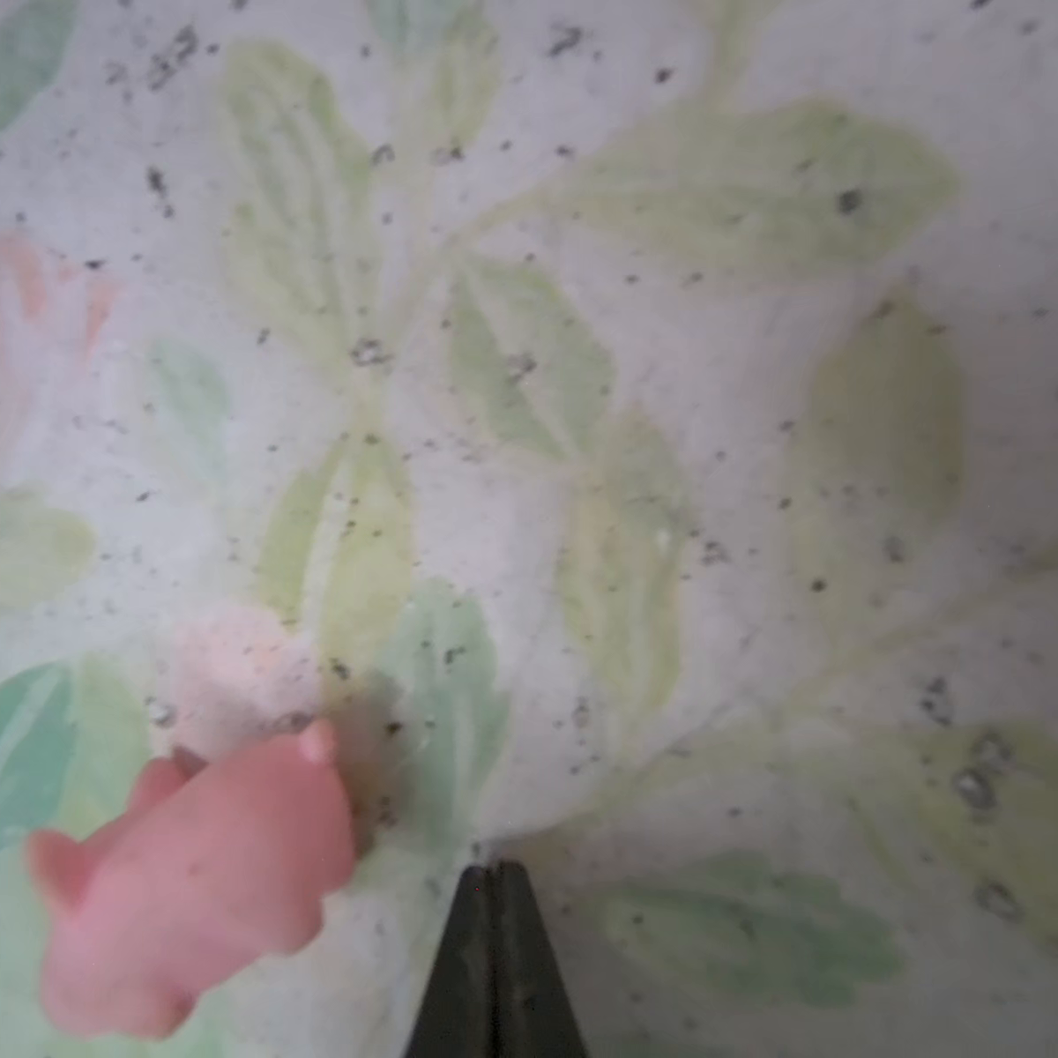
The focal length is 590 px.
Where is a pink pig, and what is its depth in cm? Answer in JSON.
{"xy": [200, 879], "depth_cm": 7.8}
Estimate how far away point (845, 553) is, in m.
0.092
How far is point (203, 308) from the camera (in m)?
0.106
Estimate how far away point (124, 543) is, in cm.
10.8
